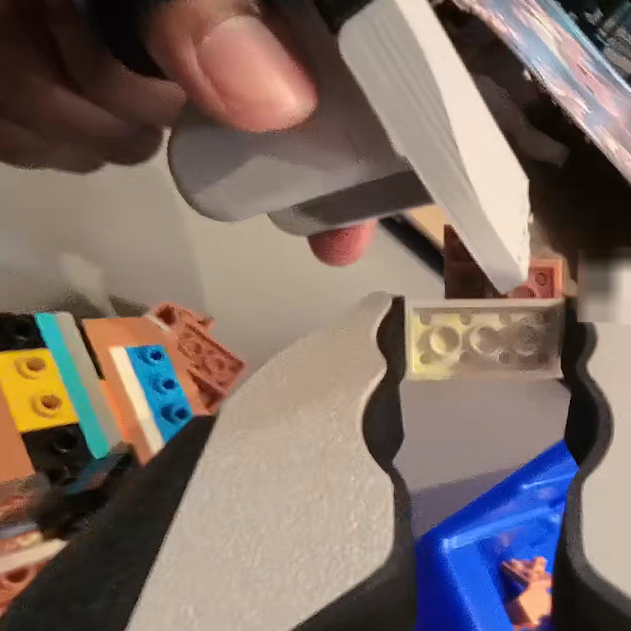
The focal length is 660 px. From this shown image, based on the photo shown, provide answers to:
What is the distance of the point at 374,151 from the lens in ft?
0.41

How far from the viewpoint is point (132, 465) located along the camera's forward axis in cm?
15.5

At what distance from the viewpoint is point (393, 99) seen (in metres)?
0.12

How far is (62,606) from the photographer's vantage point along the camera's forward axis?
0.07 m

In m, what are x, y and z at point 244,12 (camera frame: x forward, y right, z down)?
(0.118, -0.009, -0.050)

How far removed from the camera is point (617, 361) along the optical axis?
0.316 feet

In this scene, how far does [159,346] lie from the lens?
0.18 meters

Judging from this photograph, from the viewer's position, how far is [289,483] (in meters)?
0.09

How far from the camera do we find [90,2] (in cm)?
12.8

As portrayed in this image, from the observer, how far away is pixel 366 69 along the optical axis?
0.11 m
